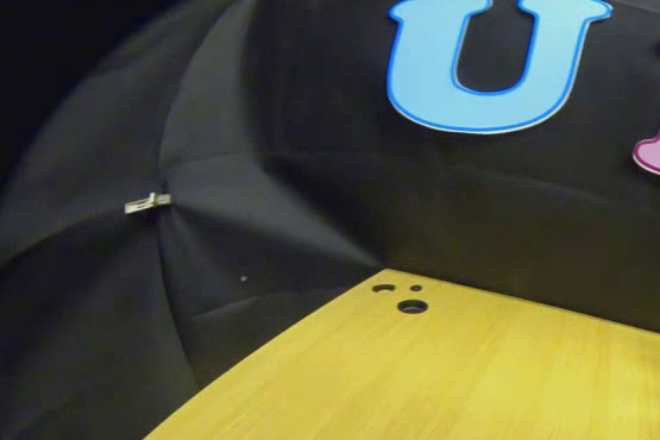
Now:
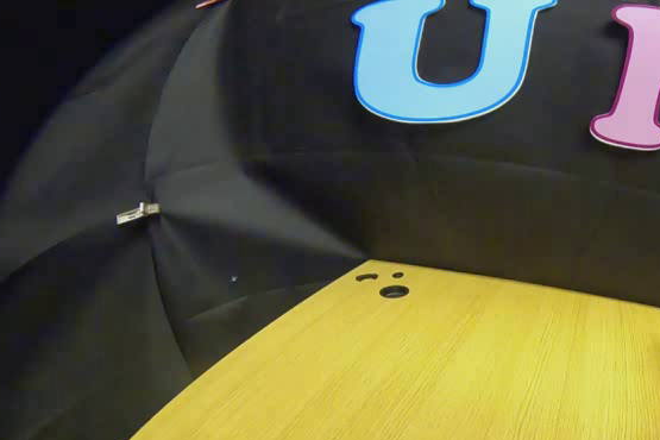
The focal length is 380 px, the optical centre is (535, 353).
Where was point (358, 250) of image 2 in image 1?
[375, 258]
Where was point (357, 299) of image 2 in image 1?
[374, 311]
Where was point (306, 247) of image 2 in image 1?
[321, 252]
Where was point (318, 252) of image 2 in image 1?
[333, 258]
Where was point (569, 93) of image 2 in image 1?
[614, 113]
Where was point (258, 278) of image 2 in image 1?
[268, 280]
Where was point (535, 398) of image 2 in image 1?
[561, 431]
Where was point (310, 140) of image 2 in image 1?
[336, 140]
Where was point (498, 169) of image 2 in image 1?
[533, 187]
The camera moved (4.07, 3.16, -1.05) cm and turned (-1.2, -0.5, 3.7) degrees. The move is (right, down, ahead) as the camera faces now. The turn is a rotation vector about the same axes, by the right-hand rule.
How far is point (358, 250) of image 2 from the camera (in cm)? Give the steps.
In image 1: (375, 258)
Lens distortion: too large to triangulate
Depth: about 69.3 cm
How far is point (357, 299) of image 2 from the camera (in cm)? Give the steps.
In image 1: (374, 311)
Lens distortion: too large to triangulate
Depth: about 61.6 cm
